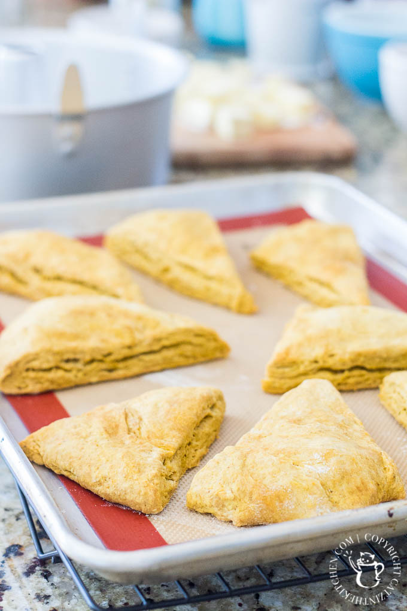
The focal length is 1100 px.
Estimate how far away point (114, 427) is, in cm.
63.8
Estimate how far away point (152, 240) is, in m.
0.840
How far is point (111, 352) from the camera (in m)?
0.711
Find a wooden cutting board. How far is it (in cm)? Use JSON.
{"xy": [267, 145], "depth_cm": 111.1}
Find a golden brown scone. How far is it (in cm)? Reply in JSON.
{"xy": [133, 445], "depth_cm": 62.7}
